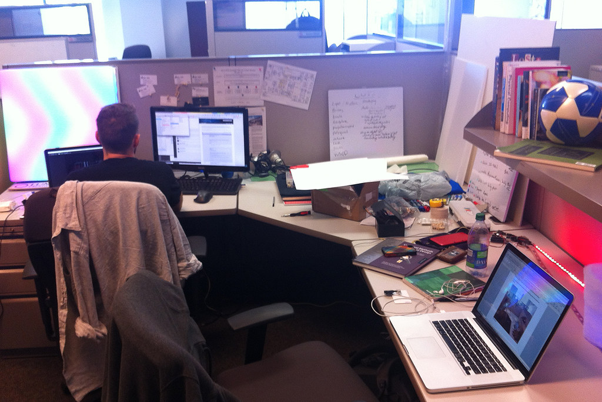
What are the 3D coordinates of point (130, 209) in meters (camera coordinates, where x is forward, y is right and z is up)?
(1.61, -0.54, -0.03)

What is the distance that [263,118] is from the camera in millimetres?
2695

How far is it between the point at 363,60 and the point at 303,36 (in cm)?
139

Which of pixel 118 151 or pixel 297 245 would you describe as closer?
pixel 118 151

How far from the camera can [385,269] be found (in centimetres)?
163

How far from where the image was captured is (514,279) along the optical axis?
4.03 feet

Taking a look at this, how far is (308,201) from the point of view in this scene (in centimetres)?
229

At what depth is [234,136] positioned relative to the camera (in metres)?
2.52

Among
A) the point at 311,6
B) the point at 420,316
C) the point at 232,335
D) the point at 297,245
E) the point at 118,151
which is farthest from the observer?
the point at 311,6

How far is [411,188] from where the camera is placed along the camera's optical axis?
2.26 m

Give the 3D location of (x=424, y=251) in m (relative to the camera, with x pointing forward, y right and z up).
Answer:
(1.74, 0.42, -0.17)

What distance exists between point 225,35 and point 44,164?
5.89 feet

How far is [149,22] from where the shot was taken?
6680 millimetres

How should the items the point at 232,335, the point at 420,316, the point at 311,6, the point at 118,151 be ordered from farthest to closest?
the point at 311,6 > the point at 232,335 > the point at 118,151 > the point at 420,316

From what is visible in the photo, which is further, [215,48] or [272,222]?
[215,48]

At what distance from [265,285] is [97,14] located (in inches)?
175

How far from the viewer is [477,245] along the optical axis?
5.11 ft

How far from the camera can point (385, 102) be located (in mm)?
2715

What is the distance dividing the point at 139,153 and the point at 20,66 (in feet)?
2.36

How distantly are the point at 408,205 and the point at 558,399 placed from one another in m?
1.16

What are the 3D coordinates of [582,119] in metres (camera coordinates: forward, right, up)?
(1.23, 0.68, 0.20)

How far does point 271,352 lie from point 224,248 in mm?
839

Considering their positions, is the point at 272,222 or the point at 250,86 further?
the point at 250,86
